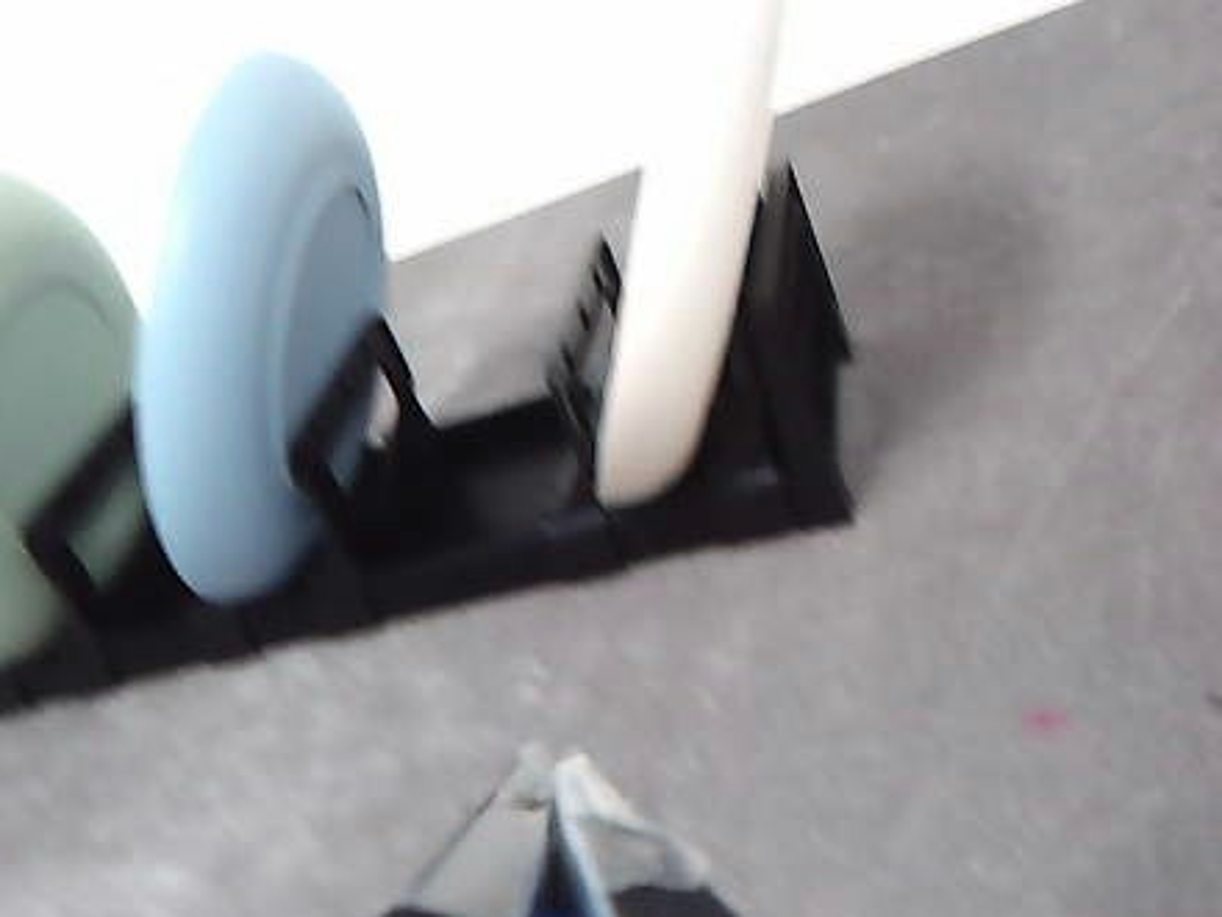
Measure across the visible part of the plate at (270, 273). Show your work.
Actual span ≈ 17.5 cm
Edges: (195, 593), (319, 77)
Span in the image = √((319 − 195)² + (593 − 77)²) = 531 px
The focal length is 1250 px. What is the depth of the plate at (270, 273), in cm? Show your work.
Depth = focal length × actual span ÷ span in the image = 1250 × 17.5 ÷ 531 = 41.2 cm
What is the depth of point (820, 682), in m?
0.347
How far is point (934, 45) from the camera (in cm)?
70.1
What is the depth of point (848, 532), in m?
0.395
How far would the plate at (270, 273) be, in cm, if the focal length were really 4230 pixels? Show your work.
Depth = focal length × actual span ÷ span in the image = 4230 × 17.5 ÷ 531 = 139.4 cm
